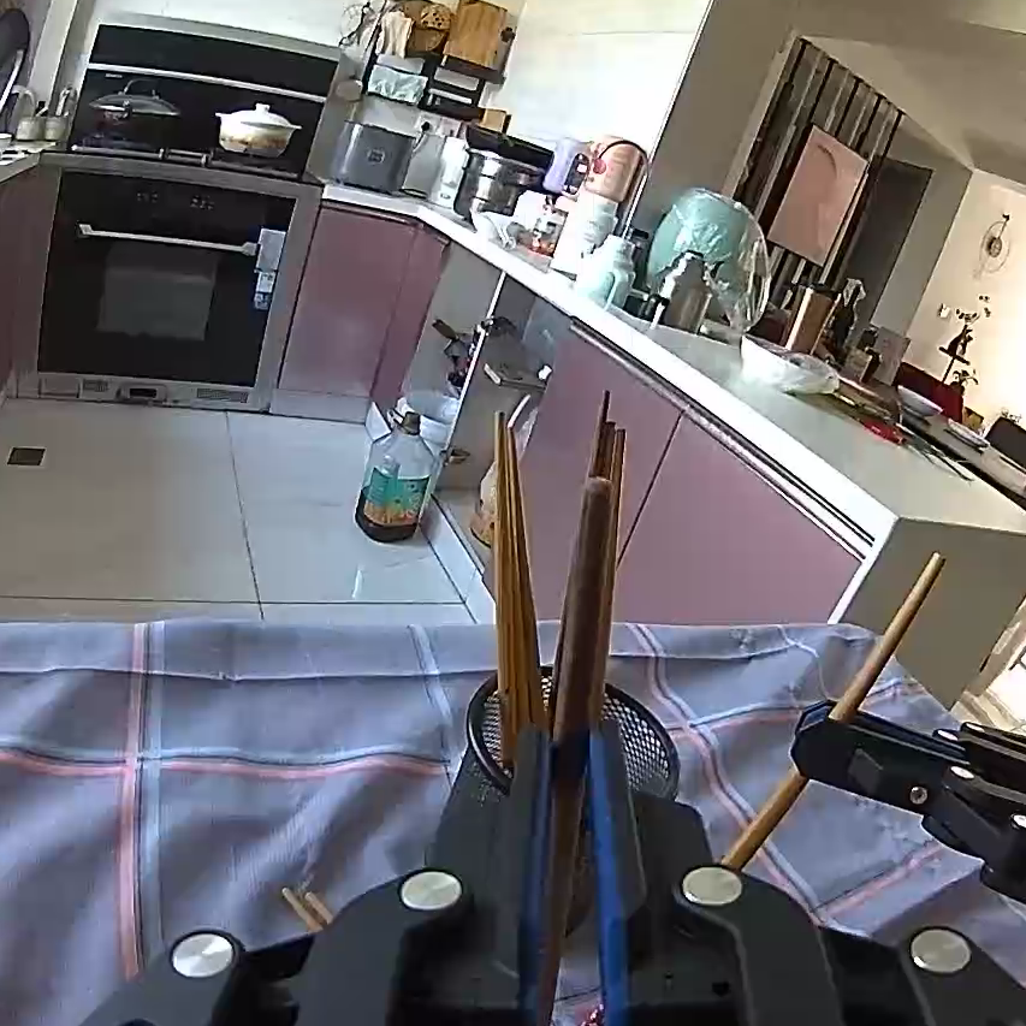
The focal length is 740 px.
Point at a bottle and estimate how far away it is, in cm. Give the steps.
Pixel: (393, 488)
Edge pixels: (382, 541), (414, 411)
Span in pixels = √((414 - 382)² + (541 - 411)²) = 134 px
Real span ≈ 35.3 cm
Depth = focal length · real span / span in pixels = 740 · 35.3 / 134 = 194.9 cm
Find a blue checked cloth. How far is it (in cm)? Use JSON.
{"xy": [18, 777], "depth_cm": 25.6}
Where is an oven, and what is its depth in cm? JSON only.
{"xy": [156, 284], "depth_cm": 192.0}
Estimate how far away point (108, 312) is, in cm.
189.1
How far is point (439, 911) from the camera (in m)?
0.08
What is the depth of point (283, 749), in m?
0.35
